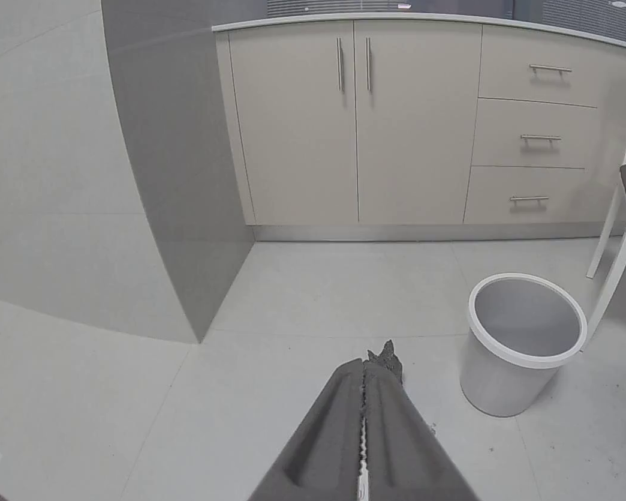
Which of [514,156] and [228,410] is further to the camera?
[514,156]

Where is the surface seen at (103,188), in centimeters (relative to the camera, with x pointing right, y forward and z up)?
(-44.7, 59.2, 11.8)

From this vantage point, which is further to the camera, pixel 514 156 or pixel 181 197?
pixel 514 156

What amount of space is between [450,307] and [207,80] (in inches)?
37.83

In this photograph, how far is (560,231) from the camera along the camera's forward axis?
1.01 meters

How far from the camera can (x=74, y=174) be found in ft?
1.92

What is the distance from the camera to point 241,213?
111.1cm

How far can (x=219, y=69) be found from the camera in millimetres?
838

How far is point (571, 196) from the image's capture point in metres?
0.88

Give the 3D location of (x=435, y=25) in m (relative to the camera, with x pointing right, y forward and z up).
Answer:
(0.328, 0.677, 0.621)

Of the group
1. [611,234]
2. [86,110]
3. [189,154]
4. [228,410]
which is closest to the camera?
[86,110]

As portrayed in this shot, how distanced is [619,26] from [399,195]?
1505 mm

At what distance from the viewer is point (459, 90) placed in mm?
769

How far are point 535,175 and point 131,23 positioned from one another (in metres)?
1.20

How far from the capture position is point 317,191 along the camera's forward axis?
1032 mm

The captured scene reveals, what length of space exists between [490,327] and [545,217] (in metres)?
0.61

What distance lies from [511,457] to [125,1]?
3.780ft

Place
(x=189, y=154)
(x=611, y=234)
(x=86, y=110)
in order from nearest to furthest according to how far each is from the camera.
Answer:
(x=86, y=110) → (x=189, y=154) → (x=611, y=234)

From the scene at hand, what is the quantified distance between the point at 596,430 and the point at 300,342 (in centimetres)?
74.6

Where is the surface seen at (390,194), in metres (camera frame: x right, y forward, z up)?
(0.255, 0.998, 0.186)

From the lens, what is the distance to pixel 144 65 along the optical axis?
1.746ft

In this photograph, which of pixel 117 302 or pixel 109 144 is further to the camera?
pixel 117 302

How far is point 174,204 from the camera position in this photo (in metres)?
0.71
